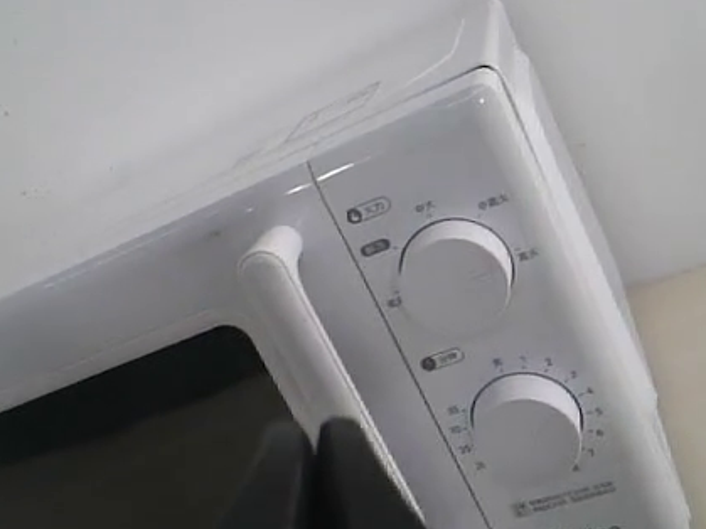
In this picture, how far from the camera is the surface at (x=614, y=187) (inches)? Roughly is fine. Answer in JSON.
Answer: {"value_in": 25}
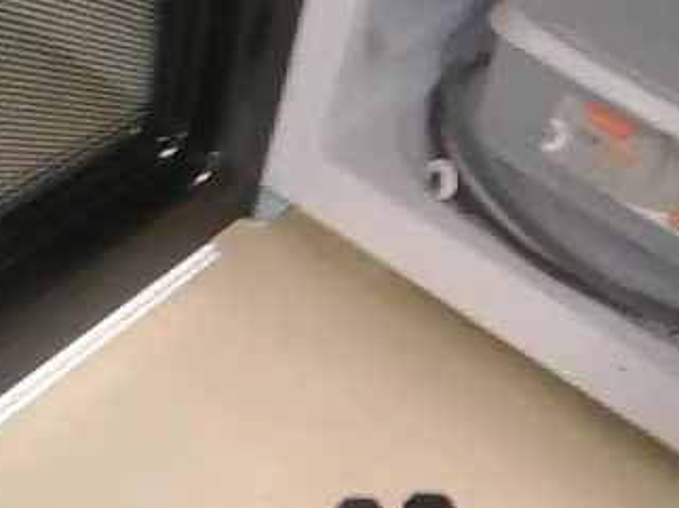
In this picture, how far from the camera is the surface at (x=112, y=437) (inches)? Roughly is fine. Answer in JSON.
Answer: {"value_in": 14}
